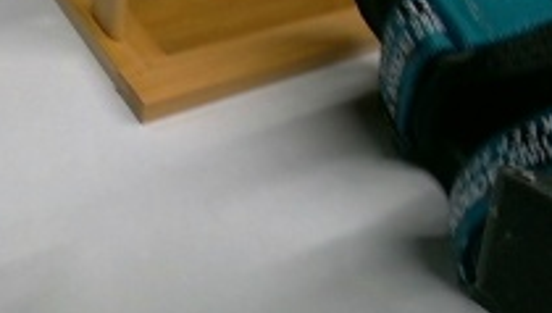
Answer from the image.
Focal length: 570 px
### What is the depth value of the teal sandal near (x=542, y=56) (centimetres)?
Its depth is about 16.4 cm.

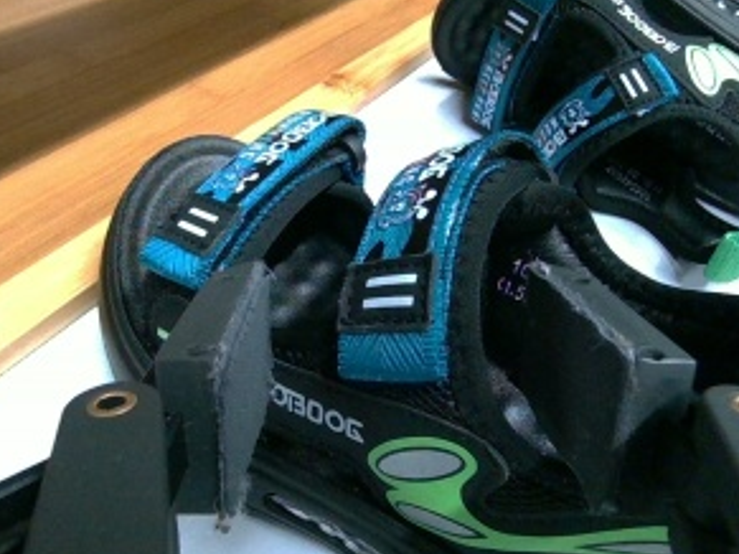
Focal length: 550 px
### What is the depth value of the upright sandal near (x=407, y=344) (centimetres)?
Its depth is about 9.8 cm.

